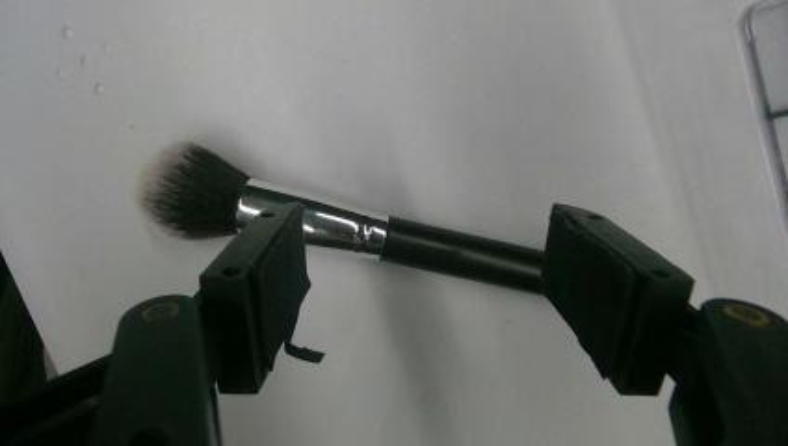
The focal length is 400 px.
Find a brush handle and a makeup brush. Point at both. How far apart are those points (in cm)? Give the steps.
Brush handle: at (422, 246), depth ≈ 14.0 cm
Makeup brush: at (201, 197), depth ≈ 13.4 cm
Offset in the image plane ≈ 7.6 cm
Depth offset = 14.0 − 13.4 = 0.6 cm
Straight-line distance = √(offset in the image plane² + depth offset²) = √(7.6² + 0.6²) = 7.6 cm
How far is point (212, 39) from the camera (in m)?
0.147
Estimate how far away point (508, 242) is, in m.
0.148
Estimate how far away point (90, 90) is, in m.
0.147
